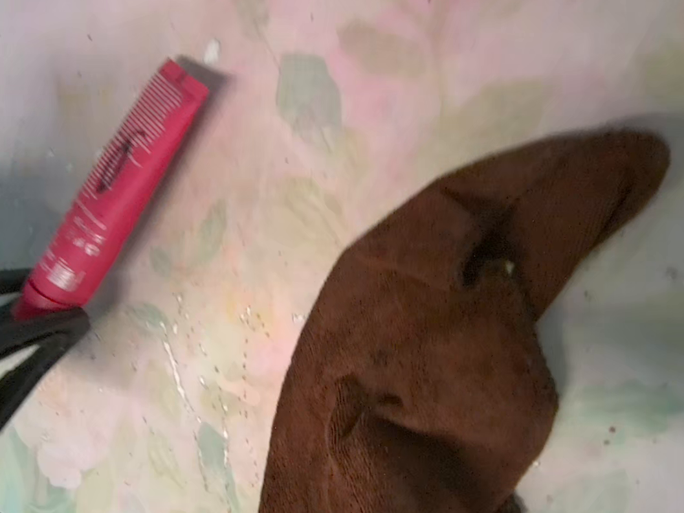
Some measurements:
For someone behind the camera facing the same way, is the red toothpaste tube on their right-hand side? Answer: no
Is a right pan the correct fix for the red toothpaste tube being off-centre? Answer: no
